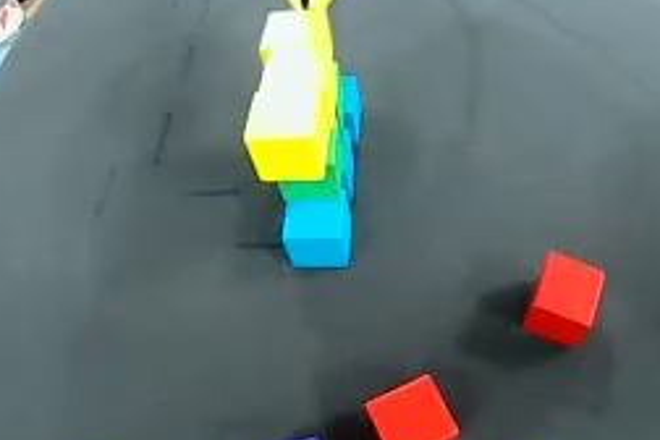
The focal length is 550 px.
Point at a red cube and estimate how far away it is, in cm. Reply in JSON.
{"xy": [569, 284], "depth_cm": 23.9}
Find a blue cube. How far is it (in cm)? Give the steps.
Location: (312, 221)
Opposite edges: (283, 236), (351, 230)
Size in the image = sqrt((351 - 283)^2 + (236 - 230)^2) = 68 px
True size ≈ 3.4 cm
Depth = focal length * true size / size in the image = 550 * 3.4 / 68 = 27.5 cm
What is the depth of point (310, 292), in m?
0.29
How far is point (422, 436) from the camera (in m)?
0.22
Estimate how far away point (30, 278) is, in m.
0.33
